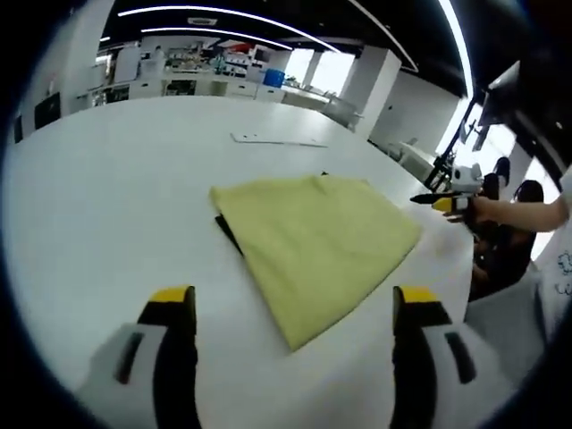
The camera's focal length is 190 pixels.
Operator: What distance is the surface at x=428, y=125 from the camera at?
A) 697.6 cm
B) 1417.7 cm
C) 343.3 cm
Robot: C
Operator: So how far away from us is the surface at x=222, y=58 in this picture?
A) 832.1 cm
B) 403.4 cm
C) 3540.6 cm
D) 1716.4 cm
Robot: B
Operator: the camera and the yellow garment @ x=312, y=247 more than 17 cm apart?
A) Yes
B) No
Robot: A
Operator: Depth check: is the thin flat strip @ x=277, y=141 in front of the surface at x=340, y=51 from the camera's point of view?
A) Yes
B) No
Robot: A
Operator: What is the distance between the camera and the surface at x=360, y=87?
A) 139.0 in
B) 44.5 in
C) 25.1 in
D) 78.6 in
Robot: A
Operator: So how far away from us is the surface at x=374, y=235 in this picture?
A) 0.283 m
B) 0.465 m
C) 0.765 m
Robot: A
